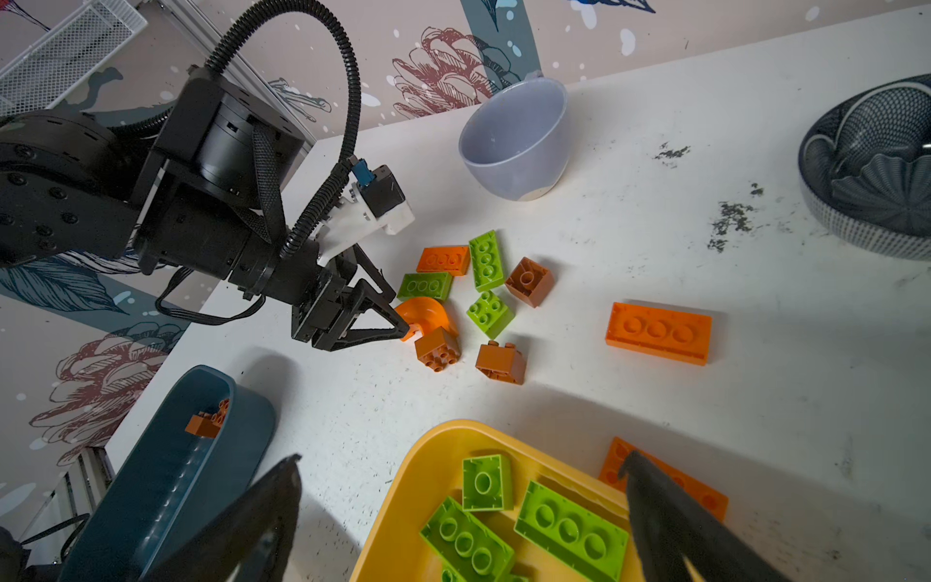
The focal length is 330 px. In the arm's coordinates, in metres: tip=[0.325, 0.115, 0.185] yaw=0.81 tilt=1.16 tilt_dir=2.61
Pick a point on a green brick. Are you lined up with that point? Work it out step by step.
Green brick: at (583, 540)
Going straight down, the gripper lands at: (575, 511)
Gap right in the image ≈ 0.002 m
Gap up in the image ≈ -0.014 m
Image right, in the arm's axes = (cos(yaw), sin(yaw)) = (cos(0.81), sin(0.81)) = (0.689, 0.724)
Image up, in the arm's axes = (-sin(yaw), cos(yaw)) = (-0.724, 0.689)
Move = gap right × image right + gap up × image up = 0.002 × (0.689, 0.724) + (-0.014) × (-0.724, 0.689) = (0.012, -0.008) m
New position = tip + move = (0.325, 0.115) + (0.012, -0.008) = (0.337, 0.107) m
Length of the move = √(0.012² + (-0.008)²) = 0.014 m
Lined up (within 0.02 m)? 0.014 < 0.02, so yes
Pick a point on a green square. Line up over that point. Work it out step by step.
Green square: at (486, 471)
Going straight down, the gripper lands at: (575, 511)
Gap right in the image ≈ -0.055 m
Gap up in the image ≈ 0.024 m
Image right, in the arm's axes = (cos(yaw), sin(yaw)) = (cos(0.81), sin(0.81)) = (0.689, 0.724)
Image up, in the arm's axes = (-sin(yaw), cos(yaw)) = (-0.724, 0.689)
Move = gap right × image right + gap up × image up = -0.055 × (0.689, 0.724) + 0.024 × (-0.724, 0.689) = (-0.055, -0.023) m
New position = tip + move = (0.325, 0.115) + (-0.055, -0.023) = (0.270, 0.092) m
Length of the move = √((-0.055)² + (-0.023)²) = 0.060 m
Lined up before moving (within 0.02 m)? 0.060 ≥ 0.02, so no
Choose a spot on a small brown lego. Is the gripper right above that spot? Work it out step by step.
Small brown lego: at (502, 364)
Going straight down, the gripper lands at: (575, 511)
Gap right in the image ≈ -0.034 m
Gap up in the image ≈ 0.092 m
Image right, in the arm's axes = (cos(yaw), sin(yaw)) = (cos(0.81), sin(0.81)) = (0.689, 0.724)
Image up, in the arm's axes = (-sin(yaw), cos(yaw)) = (-0.724, 0.689)
Move = gap right × image right + gap up × image up = -0.034 × (0.689, 0.724) + 0.092 × (-0.724, 0.689) = (-0.090, 0.039) m
New position = tip + move = (0.325, 0.115) + (-0.090, 0.039) = (0.235, 0.154) m
Length of the move = √((-0.090)² + 0.039²) = 0.098 m
Lined up (within 0.02 m)? 0.098 ≥ 0.02, so no
